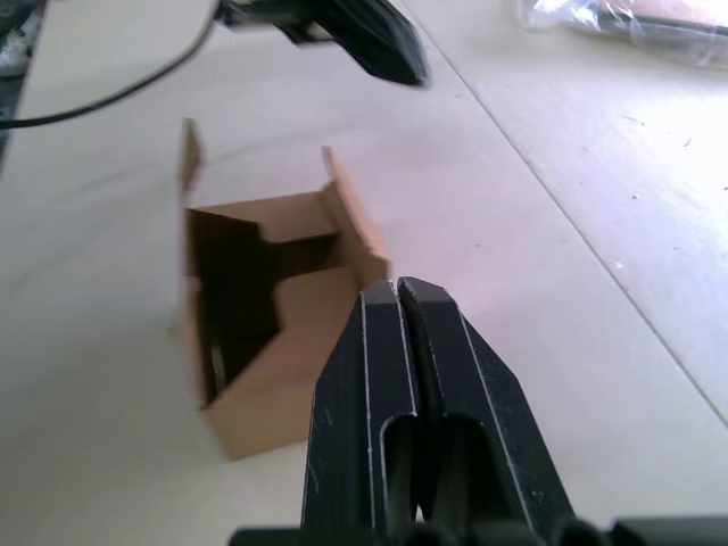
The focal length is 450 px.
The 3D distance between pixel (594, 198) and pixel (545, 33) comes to 8.9 inches.
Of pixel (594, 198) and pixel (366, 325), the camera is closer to pixel (366, 325).
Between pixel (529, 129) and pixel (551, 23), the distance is 6.7 inches.
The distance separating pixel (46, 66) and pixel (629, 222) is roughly 19.7 inches.
